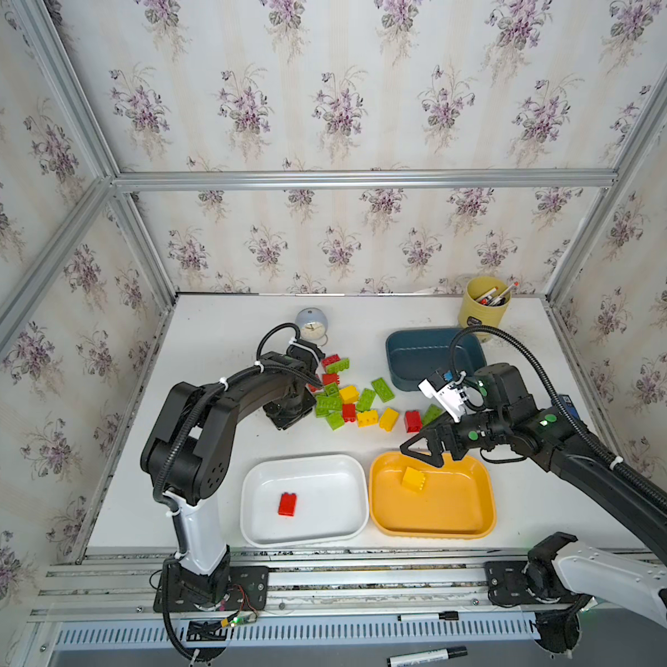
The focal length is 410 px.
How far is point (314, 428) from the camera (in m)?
0.968
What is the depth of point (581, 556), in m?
0.614
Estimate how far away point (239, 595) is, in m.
0.728
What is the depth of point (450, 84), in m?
0.881
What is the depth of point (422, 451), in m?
0.923
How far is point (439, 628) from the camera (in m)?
0.708
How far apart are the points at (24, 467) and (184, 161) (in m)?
0.741
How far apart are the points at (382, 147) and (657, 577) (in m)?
0.946
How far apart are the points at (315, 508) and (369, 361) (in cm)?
39.4
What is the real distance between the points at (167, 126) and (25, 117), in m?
0.280
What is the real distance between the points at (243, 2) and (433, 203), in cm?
59.7
